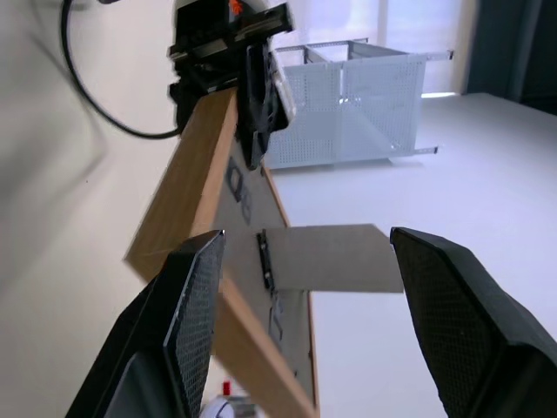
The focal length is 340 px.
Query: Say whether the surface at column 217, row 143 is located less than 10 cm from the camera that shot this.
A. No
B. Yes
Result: A
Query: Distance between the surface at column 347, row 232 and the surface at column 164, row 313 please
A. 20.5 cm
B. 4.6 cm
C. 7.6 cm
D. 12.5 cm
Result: D
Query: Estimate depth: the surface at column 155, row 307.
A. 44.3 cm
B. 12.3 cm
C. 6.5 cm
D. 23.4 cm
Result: C
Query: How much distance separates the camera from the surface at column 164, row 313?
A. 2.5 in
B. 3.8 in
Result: A
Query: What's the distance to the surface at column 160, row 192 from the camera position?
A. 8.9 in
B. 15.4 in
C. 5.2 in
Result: C
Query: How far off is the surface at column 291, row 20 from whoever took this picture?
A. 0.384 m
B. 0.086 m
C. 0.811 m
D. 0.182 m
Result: D
